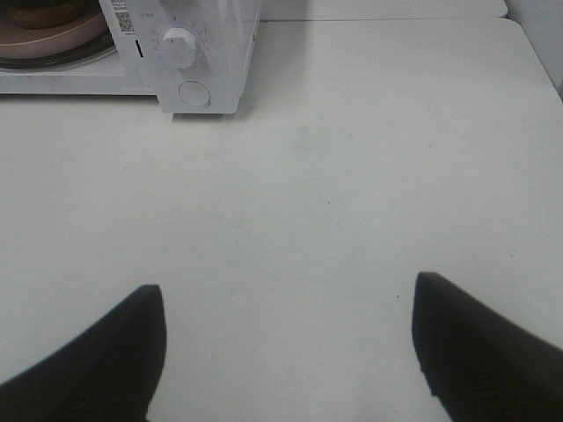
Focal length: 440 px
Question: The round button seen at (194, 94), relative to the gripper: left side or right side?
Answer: Left, no doubt.

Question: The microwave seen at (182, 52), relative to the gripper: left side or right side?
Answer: Left, no doubt.

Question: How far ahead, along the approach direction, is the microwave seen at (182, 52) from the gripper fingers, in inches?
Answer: About 14.7 in.

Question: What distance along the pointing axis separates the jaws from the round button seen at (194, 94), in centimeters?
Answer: About 42.0 cm, forward only.

